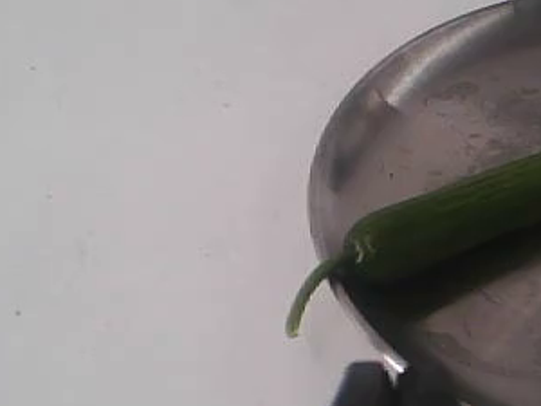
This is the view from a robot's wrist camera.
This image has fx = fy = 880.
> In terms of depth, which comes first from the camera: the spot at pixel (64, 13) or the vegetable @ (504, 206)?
The vegetable @ (504, 206)
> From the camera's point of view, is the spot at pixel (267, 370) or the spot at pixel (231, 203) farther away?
The spot at pixel (231, 203)
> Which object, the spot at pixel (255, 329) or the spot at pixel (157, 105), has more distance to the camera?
The spot at pixel (157, 105)
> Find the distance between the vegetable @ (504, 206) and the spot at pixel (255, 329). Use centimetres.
About 9.5 cm
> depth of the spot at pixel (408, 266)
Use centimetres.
About 29.3 cm
